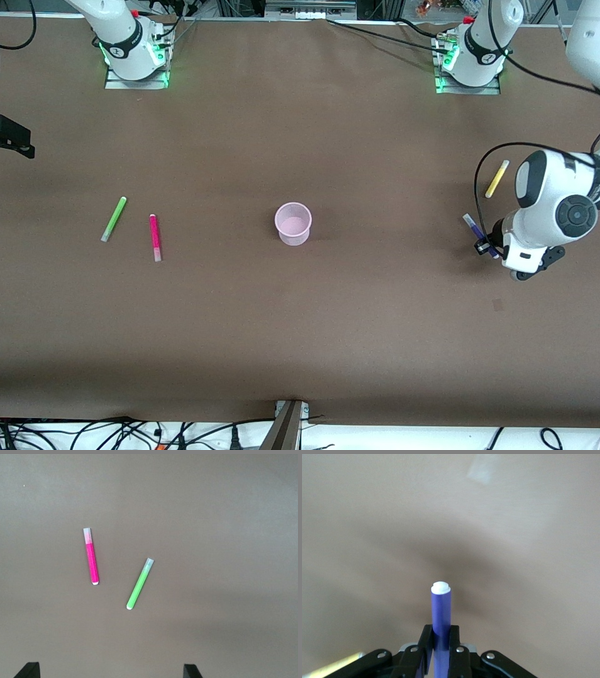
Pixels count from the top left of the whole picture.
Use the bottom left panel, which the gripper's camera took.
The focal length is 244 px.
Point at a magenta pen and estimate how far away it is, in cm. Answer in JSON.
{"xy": [92, 557], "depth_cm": 56.4}
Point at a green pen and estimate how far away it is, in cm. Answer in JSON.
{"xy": [139, 585], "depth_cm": 57.5}
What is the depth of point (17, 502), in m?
0.553
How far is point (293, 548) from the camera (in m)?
0.557
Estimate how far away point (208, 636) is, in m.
0.609
